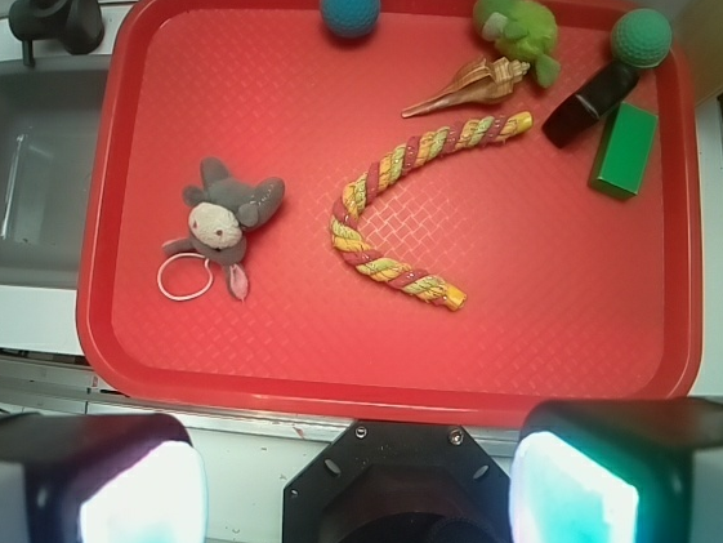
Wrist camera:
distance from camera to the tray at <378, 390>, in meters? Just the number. 0.269
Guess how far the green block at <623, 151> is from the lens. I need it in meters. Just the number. 0.284
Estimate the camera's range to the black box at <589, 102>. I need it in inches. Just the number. 10.2
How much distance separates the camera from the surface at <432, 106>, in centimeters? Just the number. 29.4
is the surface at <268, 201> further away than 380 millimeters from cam Nope
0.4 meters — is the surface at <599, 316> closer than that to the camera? Yep
